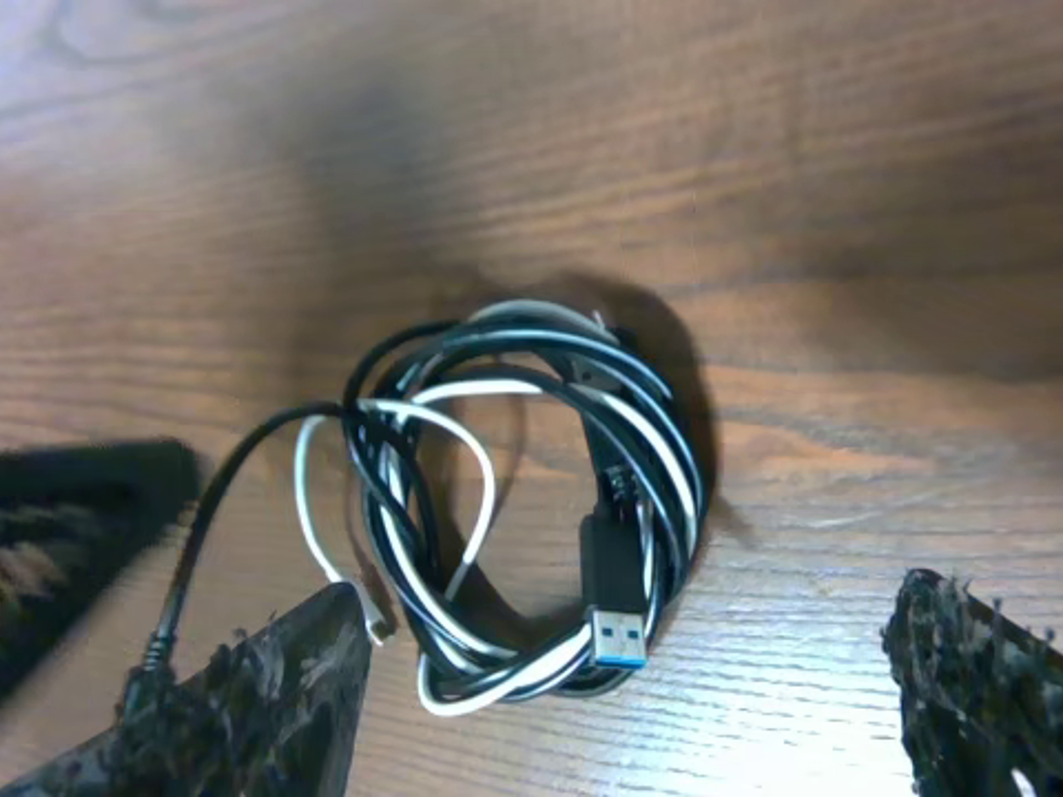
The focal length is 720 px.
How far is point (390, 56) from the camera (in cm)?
27.3
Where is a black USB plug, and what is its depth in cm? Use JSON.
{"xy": [612, 563], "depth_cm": 17.7}
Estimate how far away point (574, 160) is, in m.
0.230
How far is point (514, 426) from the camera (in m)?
0.232
